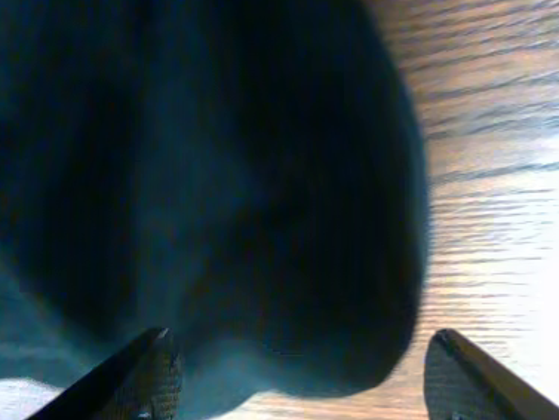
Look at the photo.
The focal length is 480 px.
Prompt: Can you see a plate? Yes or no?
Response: no

Prompt: Based on the wrist camera image, which vertical direction must the end effector shift to point directly at the cloth at (126, 135)? Not visible? Then just say "not visible".
Response: up

